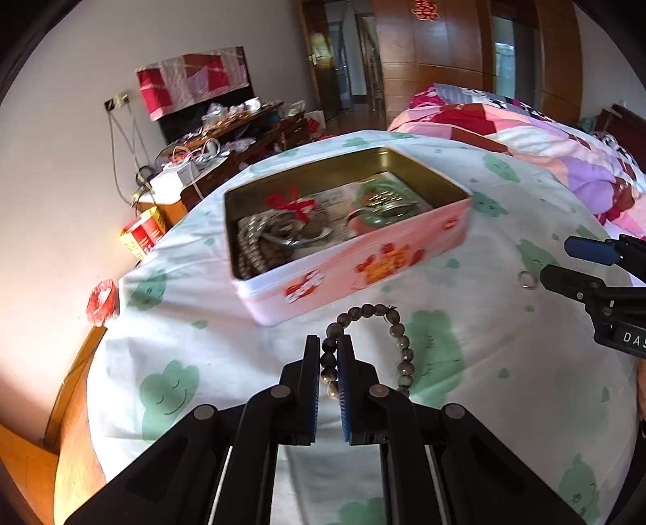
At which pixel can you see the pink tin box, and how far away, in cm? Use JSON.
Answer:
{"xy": [363, 263], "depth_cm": 16.6}

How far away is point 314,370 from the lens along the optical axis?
0.093 m

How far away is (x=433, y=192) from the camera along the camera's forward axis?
22.3cm

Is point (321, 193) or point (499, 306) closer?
point (499, 306)

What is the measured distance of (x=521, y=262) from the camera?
0.563 ft

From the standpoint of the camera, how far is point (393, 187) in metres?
0.234

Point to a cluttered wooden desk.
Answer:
(226, 137)

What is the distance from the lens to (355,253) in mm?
158

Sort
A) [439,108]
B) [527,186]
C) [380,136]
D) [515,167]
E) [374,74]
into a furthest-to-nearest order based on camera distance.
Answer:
[374,74] → [439,108] → [380,136] → [515,167] → [527,186]

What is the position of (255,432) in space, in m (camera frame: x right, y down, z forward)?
(-0.020, 0.043, 0.058)

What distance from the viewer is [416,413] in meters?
0.071

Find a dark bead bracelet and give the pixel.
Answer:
(398, 331)

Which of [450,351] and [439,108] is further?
[439,108]

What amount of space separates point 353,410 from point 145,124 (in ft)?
5.326

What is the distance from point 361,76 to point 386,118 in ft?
6.986

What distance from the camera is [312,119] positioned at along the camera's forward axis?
2.342 metres

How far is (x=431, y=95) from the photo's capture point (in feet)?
3.243

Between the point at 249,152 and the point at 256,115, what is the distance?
246 mm

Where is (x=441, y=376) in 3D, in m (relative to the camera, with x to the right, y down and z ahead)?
(0.069, 0.059, 0.128)

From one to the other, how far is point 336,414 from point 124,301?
216mm
